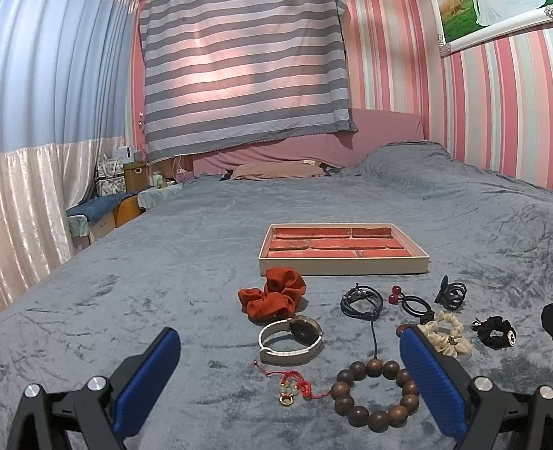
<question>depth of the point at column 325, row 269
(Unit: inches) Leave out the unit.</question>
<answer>18.7</answer>
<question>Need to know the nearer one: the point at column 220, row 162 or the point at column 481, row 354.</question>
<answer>point at column 481, row 354</answer>
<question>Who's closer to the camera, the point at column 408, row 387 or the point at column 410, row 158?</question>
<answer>point at column 408, row 387</answer>
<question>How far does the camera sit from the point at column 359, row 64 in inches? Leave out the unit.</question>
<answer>78.2</answer>
